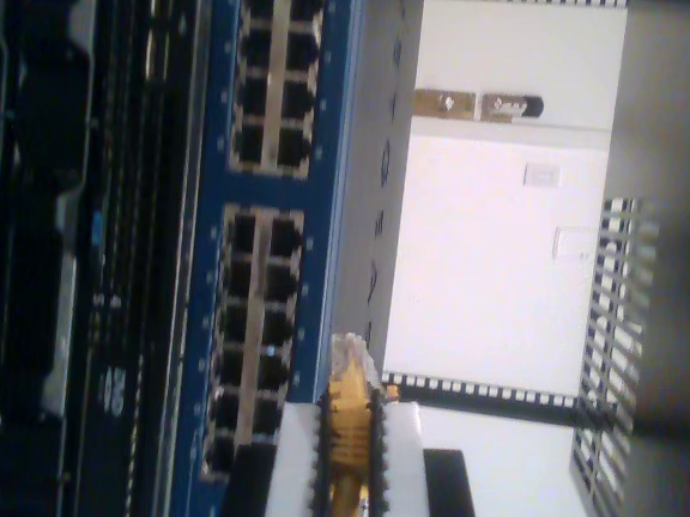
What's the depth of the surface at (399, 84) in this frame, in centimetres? 36.1 centimetres
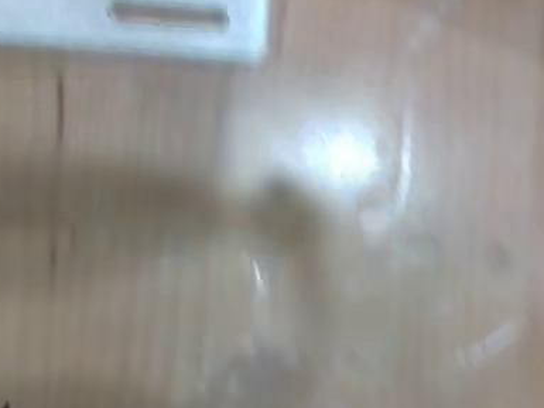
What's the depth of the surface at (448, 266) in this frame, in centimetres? 24.0 centimetres
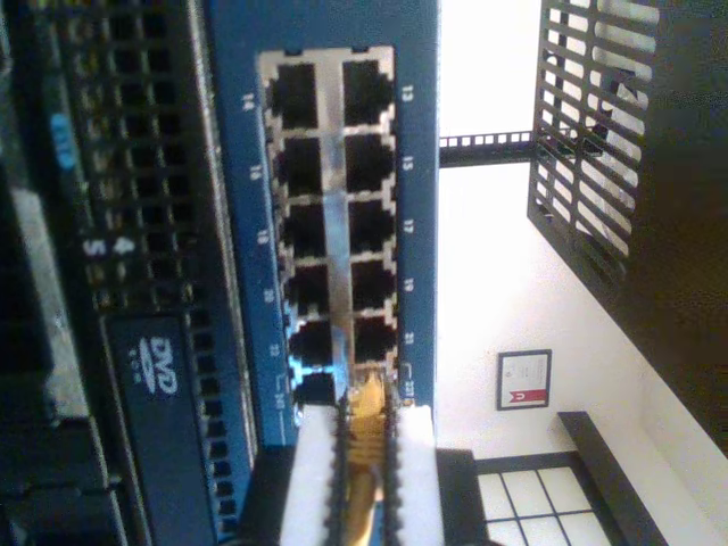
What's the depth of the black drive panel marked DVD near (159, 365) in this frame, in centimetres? 14.8 centimetres
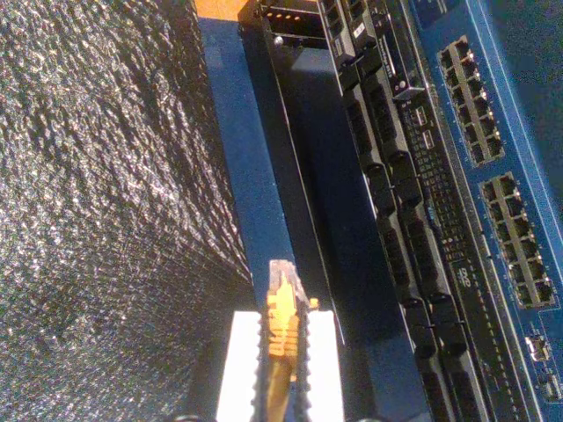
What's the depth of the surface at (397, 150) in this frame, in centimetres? 41.5 centimetres
